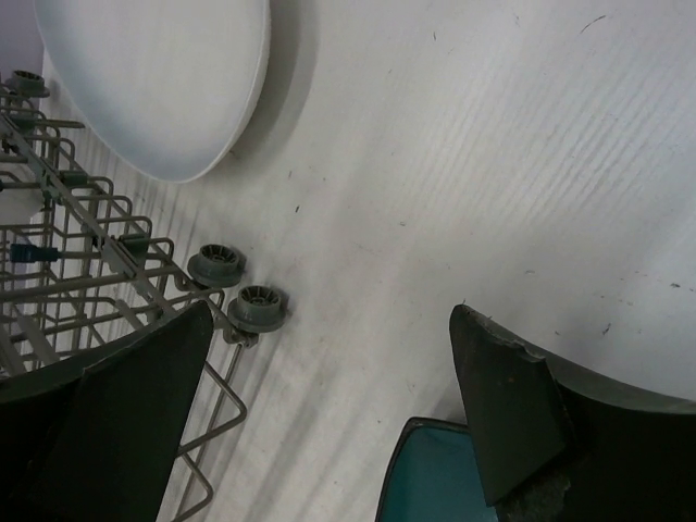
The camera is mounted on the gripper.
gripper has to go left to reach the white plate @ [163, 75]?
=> yes
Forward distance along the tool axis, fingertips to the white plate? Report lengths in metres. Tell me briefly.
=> 0.229 metres more.
